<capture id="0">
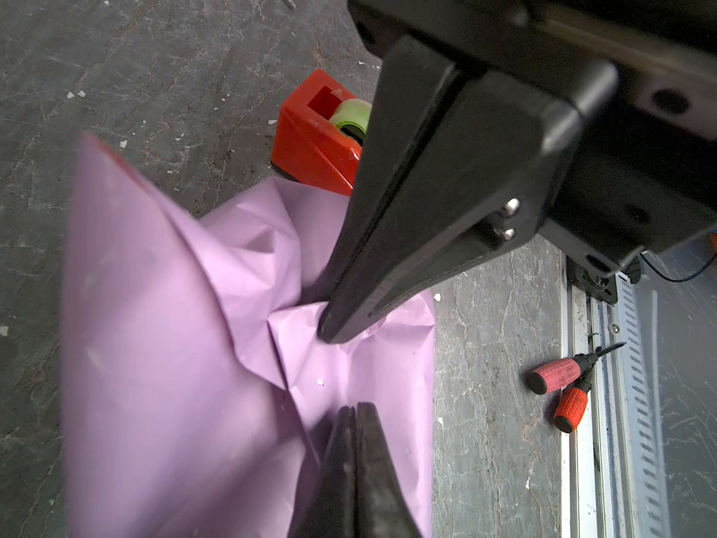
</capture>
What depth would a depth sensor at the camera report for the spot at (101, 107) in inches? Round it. 9 inches
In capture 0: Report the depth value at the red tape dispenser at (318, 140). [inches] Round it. 9 inches
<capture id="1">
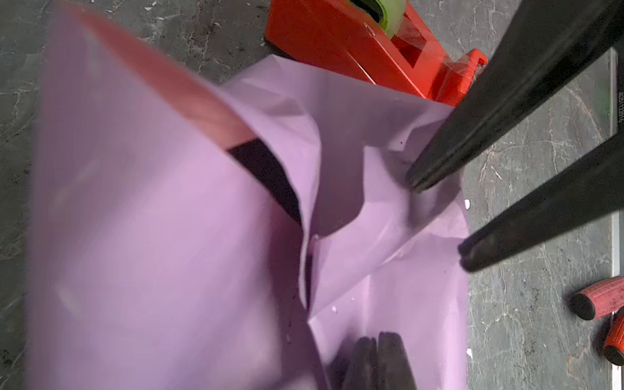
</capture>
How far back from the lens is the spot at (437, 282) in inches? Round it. 4 inches
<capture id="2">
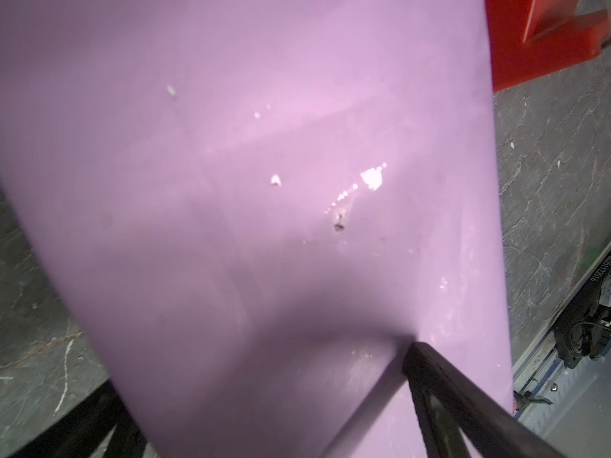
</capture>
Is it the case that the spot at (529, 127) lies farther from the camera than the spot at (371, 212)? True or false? true
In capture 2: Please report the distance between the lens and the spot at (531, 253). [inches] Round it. 11 inches
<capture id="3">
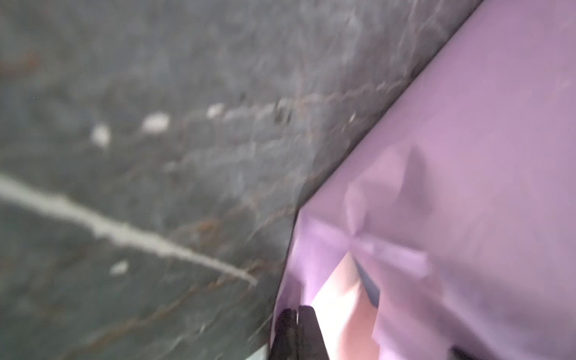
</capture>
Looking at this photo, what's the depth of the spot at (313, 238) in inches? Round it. 3 inches
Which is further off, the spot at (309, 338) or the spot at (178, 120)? the spot at (309, 338)
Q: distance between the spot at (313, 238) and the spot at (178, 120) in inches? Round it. 2 inches
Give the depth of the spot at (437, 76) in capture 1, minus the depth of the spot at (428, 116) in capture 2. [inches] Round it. 7 inches
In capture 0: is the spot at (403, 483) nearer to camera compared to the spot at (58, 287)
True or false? true
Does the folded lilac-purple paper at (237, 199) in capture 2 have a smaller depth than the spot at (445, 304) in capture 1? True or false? true
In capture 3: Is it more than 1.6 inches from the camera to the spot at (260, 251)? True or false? true
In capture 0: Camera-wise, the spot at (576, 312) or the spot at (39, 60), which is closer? the spot at (39, 60)
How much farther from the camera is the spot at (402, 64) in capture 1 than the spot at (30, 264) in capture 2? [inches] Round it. 5 inches
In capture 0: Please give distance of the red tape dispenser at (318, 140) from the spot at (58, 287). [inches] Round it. 8 inches
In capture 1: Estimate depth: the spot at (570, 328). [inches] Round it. 10 inches
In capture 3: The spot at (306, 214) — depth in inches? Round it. 3 inches
